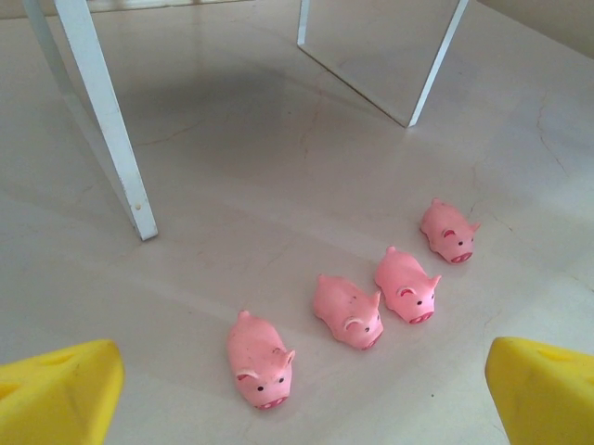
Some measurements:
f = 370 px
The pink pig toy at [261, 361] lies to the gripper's left.
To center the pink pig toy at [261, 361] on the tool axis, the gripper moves 20 mm to the left and 72 mm down.
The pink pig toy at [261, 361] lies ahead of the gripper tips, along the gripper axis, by 67 mm.
